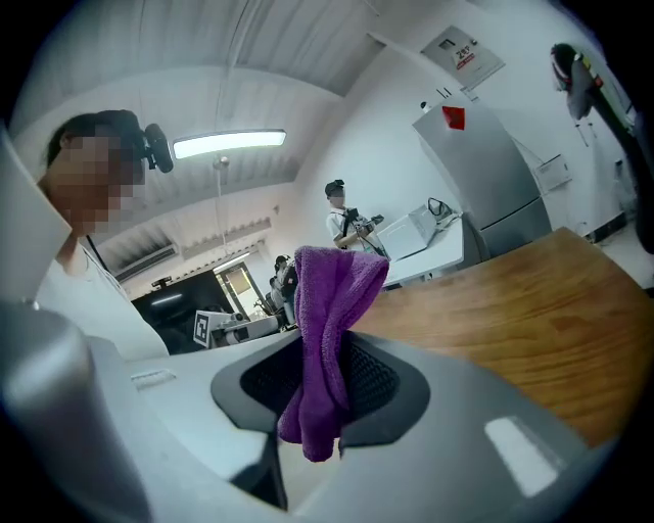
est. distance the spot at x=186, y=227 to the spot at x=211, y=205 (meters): 0.8
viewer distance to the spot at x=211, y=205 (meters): 2.6
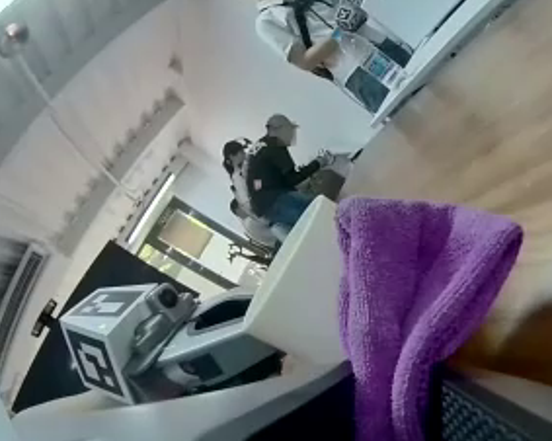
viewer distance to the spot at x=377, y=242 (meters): 0.1
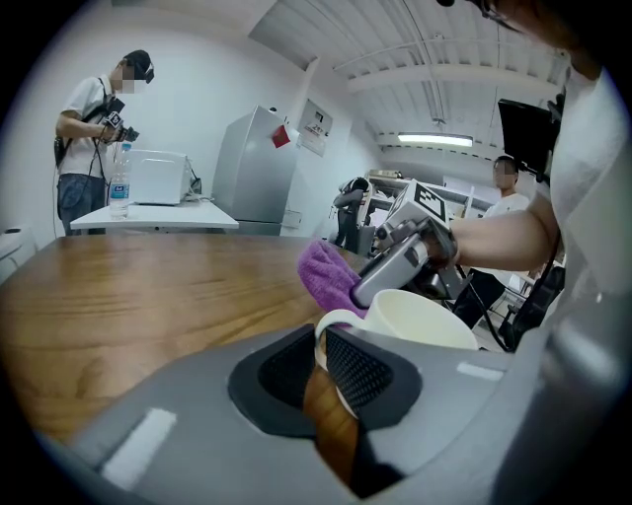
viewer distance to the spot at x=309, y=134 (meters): 1.7
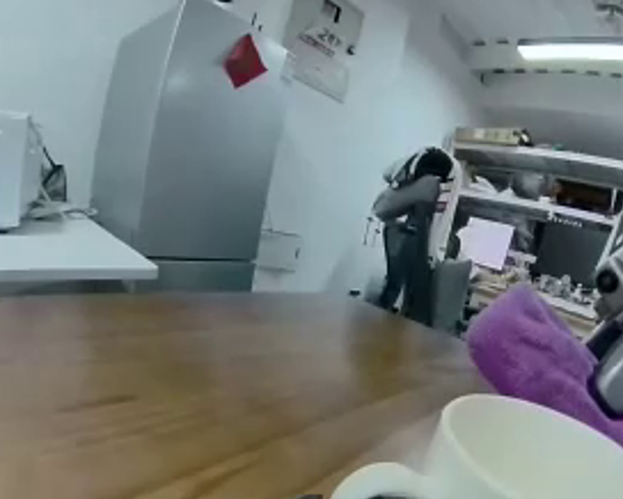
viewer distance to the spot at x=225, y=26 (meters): 1.2
